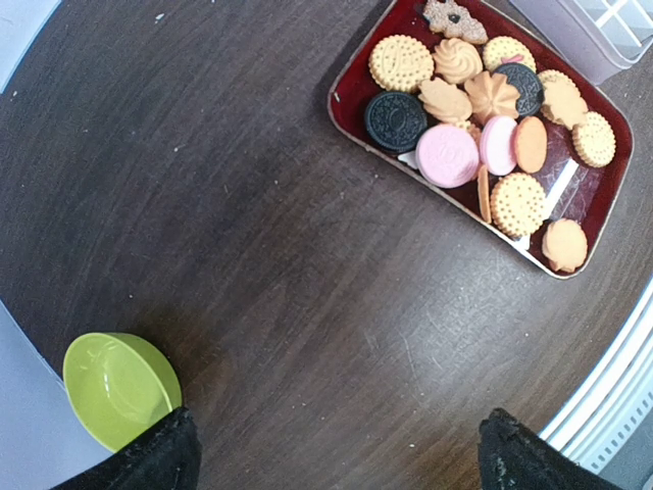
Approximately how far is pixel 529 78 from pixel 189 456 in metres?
0.301

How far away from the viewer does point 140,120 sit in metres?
0.249

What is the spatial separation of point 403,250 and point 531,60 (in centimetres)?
19.5

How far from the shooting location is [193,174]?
0.251 meters

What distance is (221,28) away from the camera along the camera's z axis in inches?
9.44

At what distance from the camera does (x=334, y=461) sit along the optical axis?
26.6 cm

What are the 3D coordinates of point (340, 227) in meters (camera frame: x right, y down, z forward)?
(0.003, -0.021, 0.250)

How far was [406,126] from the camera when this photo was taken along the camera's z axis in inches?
8.88

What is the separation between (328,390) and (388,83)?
0.239 m

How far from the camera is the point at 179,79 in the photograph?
24.5cm

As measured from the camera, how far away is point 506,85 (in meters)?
0.208

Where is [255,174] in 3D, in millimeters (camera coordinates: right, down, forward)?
(-60, -61, 249)

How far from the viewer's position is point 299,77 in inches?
9.51

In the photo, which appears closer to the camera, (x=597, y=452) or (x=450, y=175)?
(x=450, y=175)

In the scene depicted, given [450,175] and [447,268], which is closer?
[450,175]

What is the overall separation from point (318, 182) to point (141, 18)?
248 mm

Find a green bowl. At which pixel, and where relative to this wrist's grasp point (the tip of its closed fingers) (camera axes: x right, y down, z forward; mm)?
(117, 388), offset (-198, 67, 159)

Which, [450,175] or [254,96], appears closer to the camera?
[450,175]
